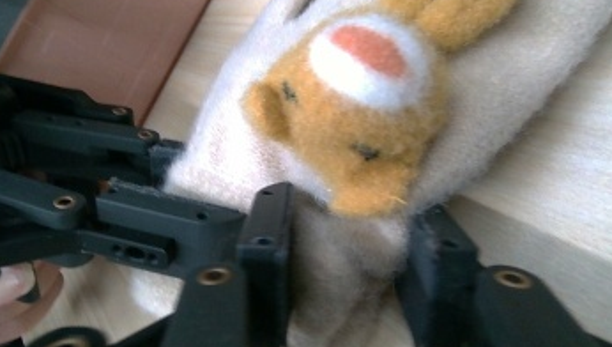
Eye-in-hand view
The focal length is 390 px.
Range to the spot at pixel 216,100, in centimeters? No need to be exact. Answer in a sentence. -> The scene depth at the spot at pixel 216,100 is 11 cm.
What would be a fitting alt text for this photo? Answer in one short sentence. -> Black gripper jaws hold a pale fuzzy fabric item decorated with an orange-brown animal face.
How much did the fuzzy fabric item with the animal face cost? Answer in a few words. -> Can't tell from the photo.
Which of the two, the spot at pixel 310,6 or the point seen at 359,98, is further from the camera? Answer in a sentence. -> Measured from the camera, the farther of the spot at pixel 310,6 and the point seen at 359,98 is the spot at pixel 310,6.
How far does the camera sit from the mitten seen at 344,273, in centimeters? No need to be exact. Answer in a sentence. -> Measured from the camera, the mitten seen at 344,273 is 9 cm away.
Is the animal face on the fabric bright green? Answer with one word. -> No
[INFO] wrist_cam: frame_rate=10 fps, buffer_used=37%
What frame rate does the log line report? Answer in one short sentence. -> The log line reports a frame rate of 10 fps.
